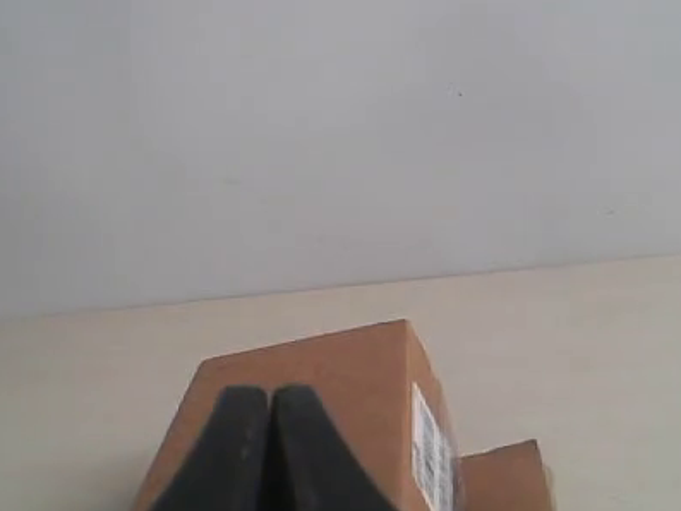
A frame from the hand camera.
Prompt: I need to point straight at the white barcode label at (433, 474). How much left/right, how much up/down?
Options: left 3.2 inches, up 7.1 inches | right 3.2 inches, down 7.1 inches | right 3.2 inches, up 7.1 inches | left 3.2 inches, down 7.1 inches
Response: right 3.2 inches, down 7.1 inches

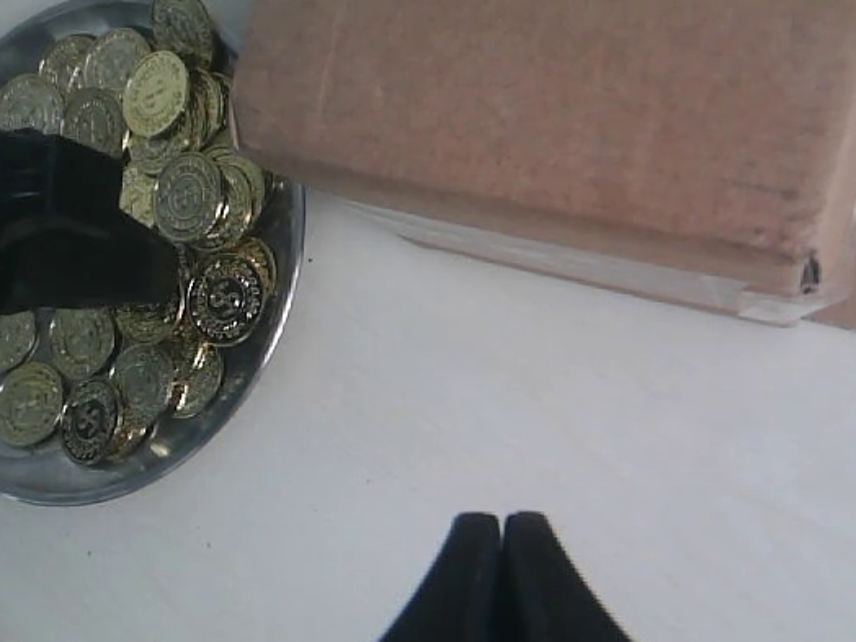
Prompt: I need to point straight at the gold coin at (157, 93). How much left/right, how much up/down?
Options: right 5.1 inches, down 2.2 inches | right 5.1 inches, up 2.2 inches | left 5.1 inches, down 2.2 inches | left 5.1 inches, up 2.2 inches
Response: left 5.1 inches, up 2.2 inches

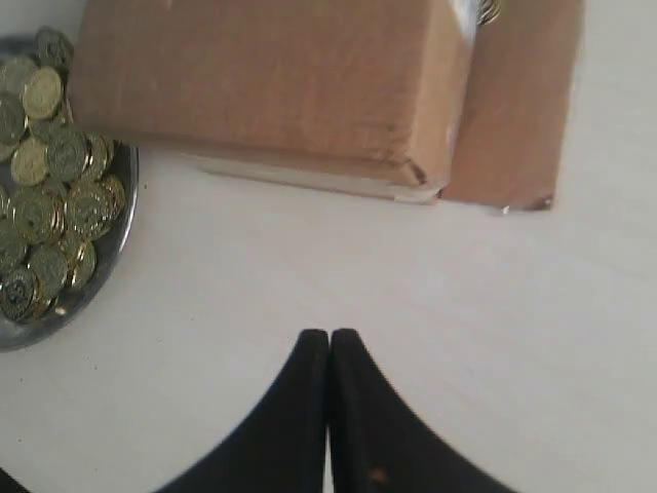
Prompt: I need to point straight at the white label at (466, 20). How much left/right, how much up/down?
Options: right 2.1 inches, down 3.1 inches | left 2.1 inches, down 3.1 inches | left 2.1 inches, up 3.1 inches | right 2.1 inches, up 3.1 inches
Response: right 2.1 inches, up 3.1 inches

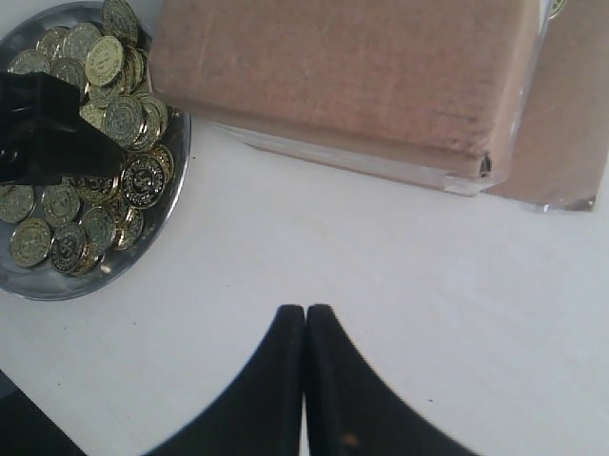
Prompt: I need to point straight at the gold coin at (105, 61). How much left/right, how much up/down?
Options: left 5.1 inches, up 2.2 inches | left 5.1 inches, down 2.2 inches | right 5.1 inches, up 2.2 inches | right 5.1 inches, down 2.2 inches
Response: left 5.1 inches, up 2.2 inches

